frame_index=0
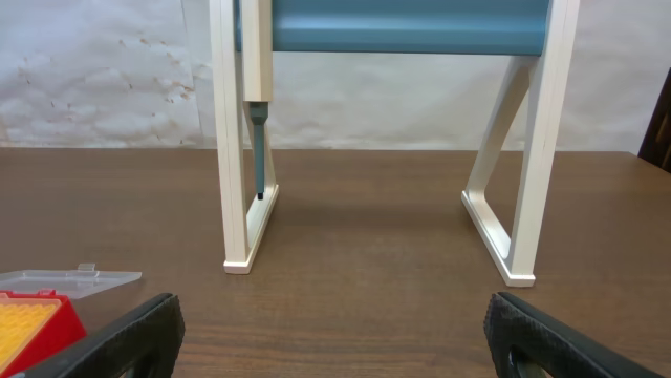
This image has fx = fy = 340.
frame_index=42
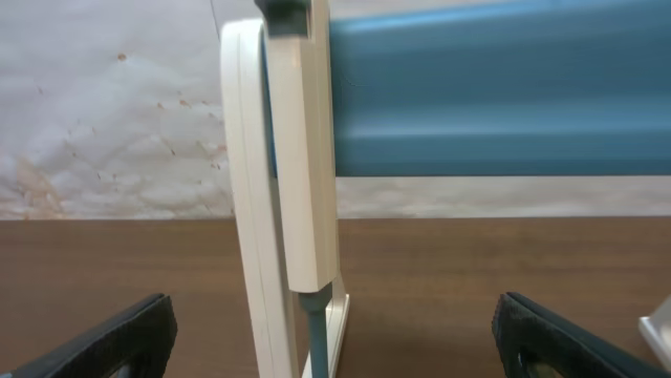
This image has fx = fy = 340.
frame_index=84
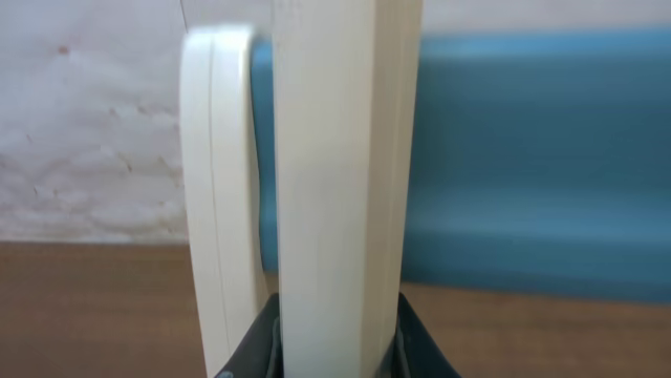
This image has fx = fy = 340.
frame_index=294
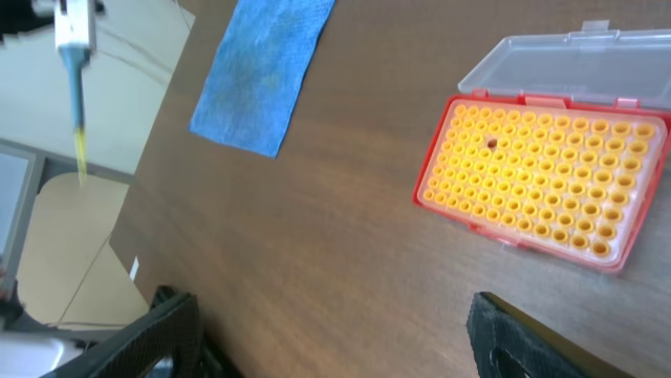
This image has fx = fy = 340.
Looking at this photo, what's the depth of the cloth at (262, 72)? The cloth at (262, 72) sits 53.6 cm from the camera.
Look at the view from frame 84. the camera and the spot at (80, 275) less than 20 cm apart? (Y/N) N
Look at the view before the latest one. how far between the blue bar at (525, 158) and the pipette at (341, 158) The segment joining the blue bar at (525, 158) and the pipette at (341, 158) has a length of 4.9 cm.
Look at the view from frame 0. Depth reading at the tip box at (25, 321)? Measured from the camera, the tip box at (25, 321) is 22.7 cm away.
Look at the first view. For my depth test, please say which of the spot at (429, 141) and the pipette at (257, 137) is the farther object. Depth comparison of the spot at (429, 141) and the pipette at (257, 137): the farther is the spot at (429, 141).
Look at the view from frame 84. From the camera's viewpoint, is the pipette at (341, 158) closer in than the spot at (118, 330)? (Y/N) Y
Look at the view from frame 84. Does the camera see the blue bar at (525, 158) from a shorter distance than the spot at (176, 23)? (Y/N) Y
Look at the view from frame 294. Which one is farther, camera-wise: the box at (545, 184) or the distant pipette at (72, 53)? Of the two, the box at (545, 184) and the distant pipette at (72, 53), the farther is the distant pipette.
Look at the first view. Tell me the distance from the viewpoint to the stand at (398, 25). Looking through the camera, the stand at (398, 25) is about 27.8 cm away.
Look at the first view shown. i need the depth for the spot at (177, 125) The camera is separated from the spot at (177, 125) by 61.4 cm.
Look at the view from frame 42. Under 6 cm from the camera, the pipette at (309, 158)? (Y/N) N
